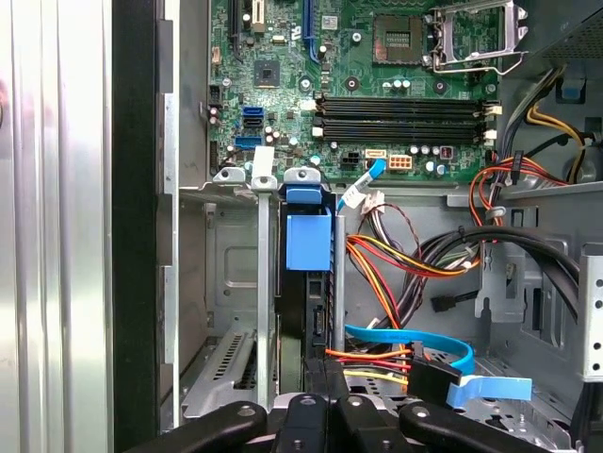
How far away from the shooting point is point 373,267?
0.266 meters

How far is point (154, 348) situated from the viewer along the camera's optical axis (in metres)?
0.161

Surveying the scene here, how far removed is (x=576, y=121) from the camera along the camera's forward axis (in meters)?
0.326

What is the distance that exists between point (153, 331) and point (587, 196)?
24.7 centimetres

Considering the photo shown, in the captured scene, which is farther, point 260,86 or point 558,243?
point 260,86

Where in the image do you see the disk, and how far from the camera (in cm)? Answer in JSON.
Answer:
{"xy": [309, 283], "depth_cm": 18.2}

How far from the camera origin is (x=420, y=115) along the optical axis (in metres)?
0.308

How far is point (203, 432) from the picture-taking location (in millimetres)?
94

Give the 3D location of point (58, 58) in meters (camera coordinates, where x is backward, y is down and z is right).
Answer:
(-0.326, -0.153, -0.215)

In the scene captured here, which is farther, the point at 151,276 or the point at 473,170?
the point at 473,170

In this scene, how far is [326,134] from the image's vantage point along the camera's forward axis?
0.306 meters

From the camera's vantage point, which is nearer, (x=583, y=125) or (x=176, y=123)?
(x=176, y=123)

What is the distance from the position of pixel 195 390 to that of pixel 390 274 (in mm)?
192

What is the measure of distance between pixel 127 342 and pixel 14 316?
25.5cm

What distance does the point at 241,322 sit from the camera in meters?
0.331

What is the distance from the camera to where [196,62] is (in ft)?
0.928

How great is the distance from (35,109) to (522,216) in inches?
16.97

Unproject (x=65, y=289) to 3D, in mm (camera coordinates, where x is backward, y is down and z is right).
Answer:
(-335, 52, -214)
